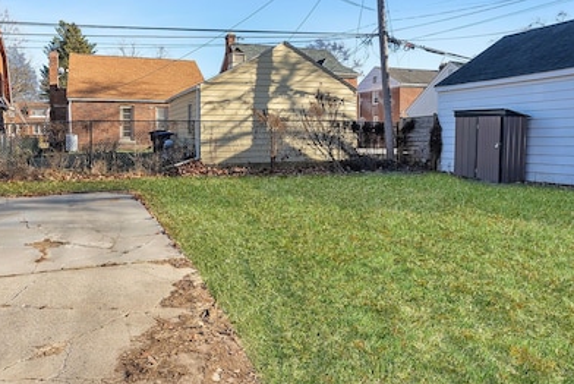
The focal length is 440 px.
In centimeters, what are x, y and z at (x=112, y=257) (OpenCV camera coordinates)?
(-199, 73, 491)

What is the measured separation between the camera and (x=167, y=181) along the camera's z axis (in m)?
11.5

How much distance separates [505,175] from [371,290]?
355 inches

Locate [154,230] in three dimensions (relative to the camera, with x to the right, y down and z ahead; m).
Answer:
(-1.90, 0.54, 6.19)

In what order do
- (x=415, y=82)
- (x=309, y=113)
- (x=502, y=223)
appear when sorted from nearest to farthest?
(x=502, y=223) < (x=309, y=113) < (x=415, y=82)

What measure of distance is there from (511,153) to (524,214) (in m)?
4.81

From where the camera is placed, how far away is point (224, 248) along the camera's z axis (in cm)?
521

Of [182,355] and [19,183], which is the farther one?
[19,183]

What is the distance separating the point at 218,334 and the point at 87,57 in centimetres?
2790

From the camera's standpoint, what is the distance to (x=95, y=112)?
24.4 metres

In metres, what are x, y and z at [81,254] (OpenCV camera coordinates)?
(-2.40, 0.72, 4.99)

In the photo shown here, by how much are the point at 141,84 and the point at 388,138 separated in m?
17.5

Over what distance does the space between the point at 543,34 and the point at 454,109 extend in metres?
3.37

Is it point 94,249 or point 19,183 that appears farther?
point 19,183

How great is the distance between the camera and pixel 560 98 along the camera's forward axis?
36.0 ft

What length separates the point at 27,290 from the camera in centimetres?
381

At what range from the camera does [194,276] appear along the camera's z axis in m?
4.33

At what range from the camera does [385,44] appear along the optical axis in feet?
46.4

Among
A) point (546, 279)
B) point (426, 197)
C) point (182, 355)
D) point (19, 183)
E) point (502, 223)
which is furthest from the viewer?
point (19, 183)

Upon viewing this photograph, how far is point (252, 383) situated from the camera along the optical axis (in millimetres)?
2532

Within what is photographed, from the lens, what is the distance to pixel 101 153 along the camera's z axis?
41.0 ft

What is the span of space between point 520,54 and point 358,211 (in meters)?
9.06
